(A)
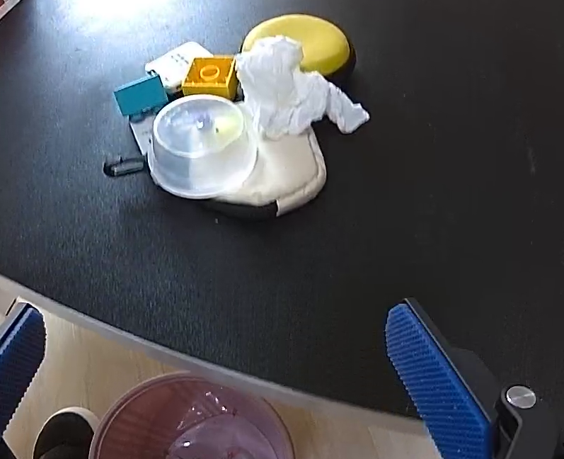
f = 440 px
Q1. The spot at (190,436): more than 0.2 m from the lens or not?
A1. Yes.

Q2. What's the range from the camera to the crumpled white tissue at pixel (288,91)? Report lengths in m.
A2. 0.232 m.

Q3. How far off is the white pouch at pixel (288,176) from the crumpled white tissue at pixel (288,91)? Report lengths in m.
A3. 0.048 m.

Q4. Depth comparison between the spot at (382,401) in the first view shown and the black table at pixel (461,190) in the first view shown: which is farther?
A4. The black table at pixel (461,190) in the first view shown.

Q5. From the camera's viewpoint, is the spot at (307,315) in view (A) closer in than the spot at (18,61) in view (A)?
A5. Yes.

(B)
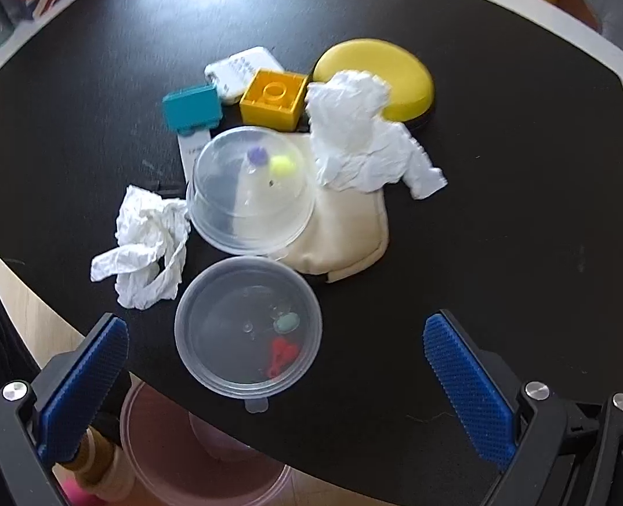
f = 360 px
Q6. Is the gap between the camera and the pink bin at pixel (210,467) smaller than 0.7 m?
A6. Yes.

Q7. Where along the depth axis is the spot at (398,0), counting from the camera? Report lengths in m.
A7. 0.266 m.

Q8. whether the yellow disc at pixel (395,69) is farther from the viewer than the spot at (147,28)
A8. No.

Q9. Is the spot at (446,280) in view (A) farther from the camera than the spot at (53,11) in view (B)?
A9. No.

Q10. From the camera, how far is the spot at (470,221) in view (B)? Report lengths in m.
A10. 0.187 m.

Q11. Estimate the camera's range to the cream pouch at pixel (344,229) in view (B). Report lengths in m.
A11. 0.165 m.

